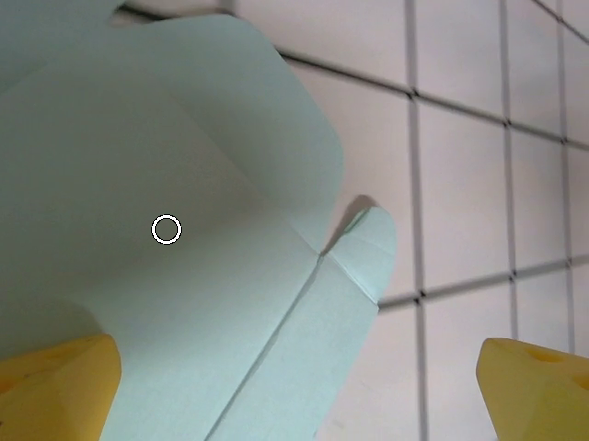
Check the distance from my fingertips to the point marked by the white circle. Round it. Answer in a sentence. The gap from the gripper tips to the point marked by the white circle is around 5 cm.
